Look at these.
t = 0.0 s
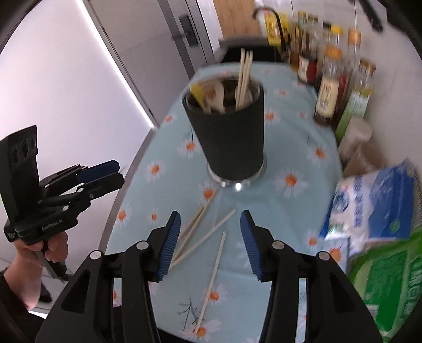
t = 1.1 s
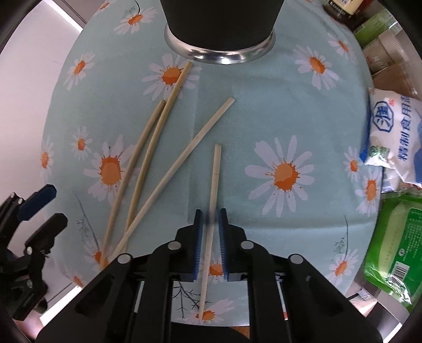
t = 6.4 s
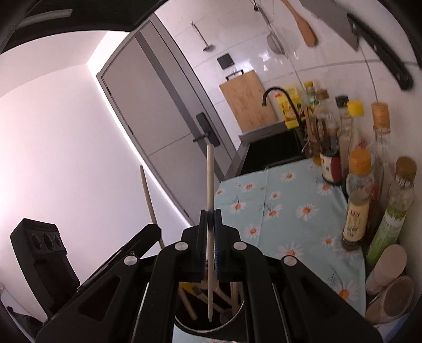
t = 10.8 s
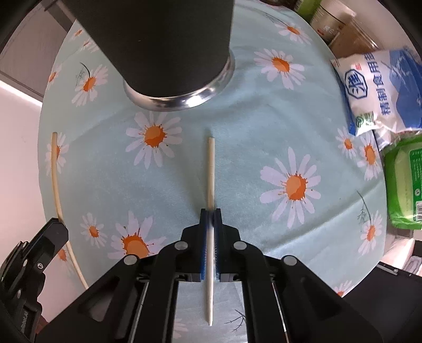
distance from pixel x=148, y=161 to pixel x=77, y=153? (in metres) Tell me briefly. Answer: That's roughly 0.098 meters.
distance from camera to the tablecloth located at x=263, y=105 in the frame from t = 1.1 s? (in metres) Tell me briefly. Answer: That's 0.104 meters.
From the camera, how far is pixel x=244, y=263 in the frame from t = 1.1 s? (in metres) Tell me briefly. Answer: 0.068 meters from the camera.
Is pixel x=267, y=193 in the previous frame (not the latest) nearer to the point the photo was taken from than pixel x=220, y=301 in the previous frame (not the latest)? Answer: no
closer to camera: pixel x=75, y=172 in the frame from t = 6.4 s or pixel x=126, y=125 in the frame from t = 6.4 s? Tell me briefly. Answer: Pixel x=75, y=172 in the frame from t = 6.4 s is the nearer one.
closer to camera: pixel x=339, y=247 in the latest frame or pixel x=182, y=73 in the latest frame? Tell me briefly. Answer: Pixel x=182, y=73 in the latest frame is nearer the lens.
